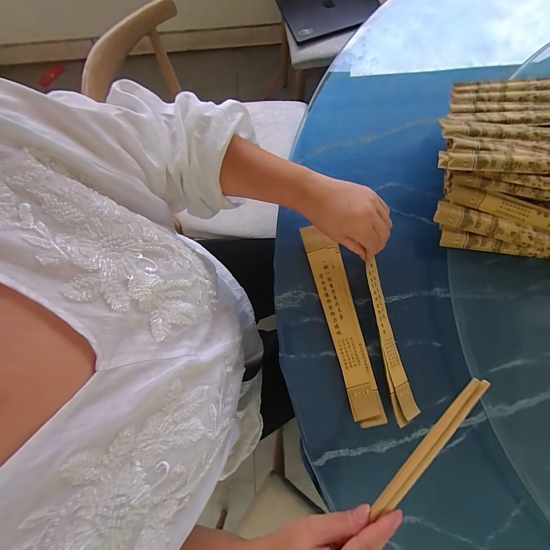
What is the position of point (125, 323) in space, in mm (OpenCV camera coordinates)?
(-123, 40, 215)

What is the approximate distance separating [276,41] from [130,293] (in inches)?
72.57

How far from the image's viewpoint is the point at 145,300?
0.235 metres

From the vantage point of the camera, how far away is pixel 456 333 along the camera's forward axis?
360mm

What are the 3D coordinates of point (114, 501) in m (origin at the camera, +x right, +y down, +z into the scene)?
(-0.111, 0.156, 0.180)

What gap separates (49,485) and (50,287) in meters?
0.118

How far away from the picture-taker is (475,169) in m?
0.324

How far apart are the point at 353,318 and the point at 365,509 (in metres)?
0.196

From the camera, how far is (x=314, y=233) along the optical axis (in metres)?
0.378

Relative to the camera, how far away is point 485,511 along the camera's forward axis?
0.323m

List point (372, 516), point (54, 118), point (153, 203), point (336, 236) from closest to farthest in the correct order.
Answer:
point (54, 118) < point (372, 516) < point (153, 203) < point (336, 236)

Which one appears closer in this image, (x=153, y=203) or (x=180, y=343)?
(x=180, y=343)

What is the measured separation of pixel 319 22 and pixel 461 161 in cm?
91.1

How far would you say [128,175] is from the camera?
0.257 m

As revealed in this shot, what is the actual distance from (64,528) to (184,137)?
35.3 centimetres

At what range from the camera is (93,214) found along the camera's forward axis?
0.213 m

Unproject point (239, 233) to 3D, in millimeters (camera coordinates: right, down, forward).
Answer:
(-101, -120, 746)

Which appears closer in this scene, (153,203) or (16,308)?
(16,308)

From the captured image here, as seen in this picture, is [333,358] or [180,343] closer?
[180,343]

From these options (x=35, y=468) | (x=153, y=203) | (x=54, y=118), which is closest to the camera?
(x=35, y=468)

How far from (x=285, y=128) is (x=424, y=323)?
729 mm

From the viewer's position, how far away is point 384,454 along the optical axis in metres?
0.333

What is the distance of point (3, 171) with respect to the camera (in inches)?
6.90
